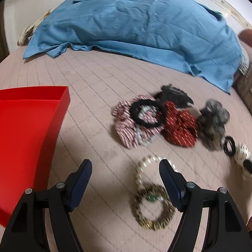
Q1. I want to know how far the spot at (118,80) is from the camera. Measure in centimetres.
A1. Approximately 26.8 centimetres.

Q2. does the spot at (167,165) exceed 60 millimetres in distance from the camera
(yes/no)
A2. Yes.

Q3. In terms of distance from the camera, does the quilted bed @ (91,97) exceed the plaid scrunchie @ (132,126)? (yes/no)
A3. Yes.

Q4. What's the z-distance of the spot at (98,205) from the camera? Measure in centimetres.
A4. Approximately 12.1 centimetres.

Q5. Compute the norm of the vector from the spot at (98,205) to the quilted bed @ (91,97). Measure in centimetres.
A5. Approximately 18.9 centimetres.

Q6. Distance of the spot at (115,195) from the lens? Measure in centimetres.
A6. Approximately 13.3 centimetres.

